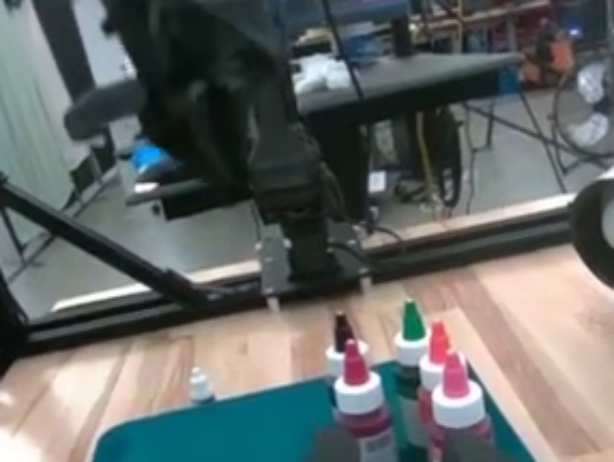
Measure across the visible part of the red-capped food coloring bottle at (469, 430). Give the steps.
Actual size ~ 3.1 cm
Edge pixels: (434, 430), (492, 430)
Apparent size = 492 - 434 = 58 px
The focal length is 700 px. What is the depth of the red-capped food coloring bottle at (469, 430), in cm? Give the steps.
Depth = focal length * actual size / apparent size = 700 * 3.1 / 58 = 37.4 cm
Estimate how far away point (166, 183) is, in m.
1.214
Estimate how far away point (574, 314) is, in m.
0.644
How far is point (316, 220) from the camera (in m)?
0.774
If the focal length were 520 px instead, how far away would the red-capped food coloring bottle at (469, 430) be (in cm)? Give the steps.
Depth = focal length * actual size / apparent size = 520 * 3.1 / 58 = 27.8 cm
